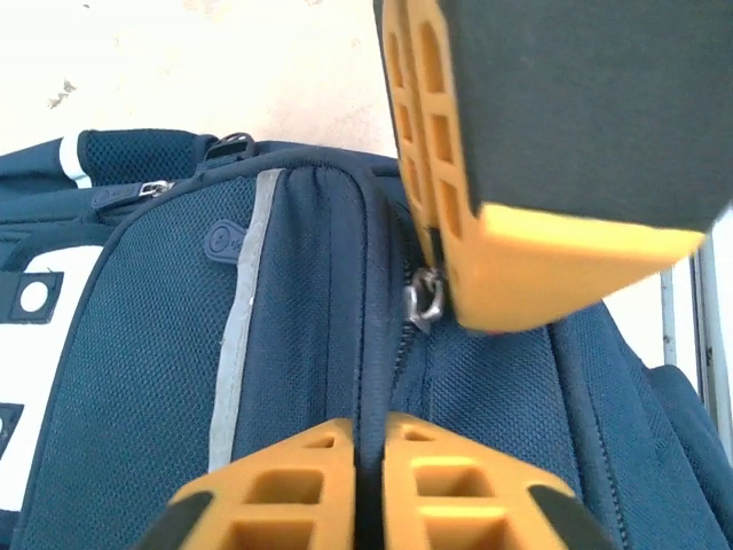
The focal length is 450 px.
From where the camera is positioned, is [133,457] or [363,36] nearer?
[133,457]

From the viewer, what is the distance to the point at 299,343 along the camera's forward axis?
0.419 ft

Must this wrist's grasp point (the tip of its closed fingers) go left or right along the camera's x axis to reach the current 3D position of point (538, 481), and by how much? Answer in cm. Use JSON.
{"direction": "right", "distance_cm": 2.3}

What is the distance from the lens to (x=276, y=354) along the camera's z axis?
0.413 ft

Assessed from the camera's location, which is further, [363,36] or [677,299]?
[363,36]

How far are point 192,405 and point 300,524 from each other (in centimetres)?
8.2

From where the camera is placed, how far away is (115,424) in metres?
0.133

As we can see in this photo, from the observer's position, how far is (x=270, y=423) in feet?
0.389

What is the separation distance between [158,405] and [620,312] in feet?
0.749

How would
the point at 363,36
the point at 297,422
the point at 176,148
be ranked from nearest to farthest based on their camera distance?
1. the point at 297,422
2. the point at 176,148
3. the point at 363,36

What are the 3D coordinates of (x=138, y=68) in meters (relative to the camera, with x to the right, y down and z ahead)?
(-0.185, -0.170, 0.366)

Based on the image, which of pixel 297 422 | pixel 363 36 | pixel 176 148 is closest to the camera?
pixel 297 422

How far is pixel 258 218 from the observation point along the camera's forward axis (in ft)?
0.464

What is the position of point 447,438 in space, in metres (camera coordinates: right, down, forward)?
(0.015, 0.029, 0.078)

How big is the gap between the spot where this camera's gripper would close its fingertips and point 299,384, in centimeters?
3.6

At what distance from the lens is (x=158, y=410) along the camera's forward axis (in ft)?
0.429

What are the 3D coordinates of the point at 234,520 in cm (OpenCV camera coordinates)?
(-1.7, 3.2, 5.7)

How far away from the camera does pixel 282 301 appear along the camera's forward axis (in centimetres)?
13.1

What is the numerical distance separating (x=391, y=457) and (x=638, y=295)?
0.225 metres

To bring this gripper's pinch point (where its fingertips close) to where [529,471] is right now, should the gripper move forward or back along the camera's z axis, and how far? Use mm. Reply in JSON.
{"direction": "back", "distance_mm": 27}

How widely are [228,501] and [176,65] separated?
0.383 metres

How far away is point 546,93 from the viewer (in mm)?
51

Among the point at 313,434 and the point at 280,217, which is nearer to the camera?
the point at 313,434

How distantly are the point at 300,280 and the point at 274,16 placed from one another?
315 millimetres

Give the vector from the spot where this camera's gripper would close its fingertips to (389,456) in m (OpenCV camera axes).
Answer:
(0.003, -0.005, -0.021)

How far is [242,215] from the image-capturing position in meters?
0.145

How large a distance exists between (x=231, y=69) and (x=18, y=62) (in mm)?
208
